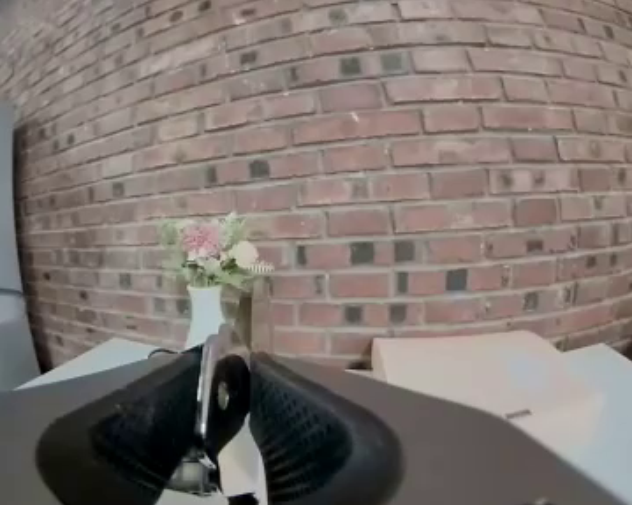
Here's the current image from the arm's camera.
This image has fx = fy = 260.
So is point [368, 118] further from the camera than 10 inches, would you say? yes
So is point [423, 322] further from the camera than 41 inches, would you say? no
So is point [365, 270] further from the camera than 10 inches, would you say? yes
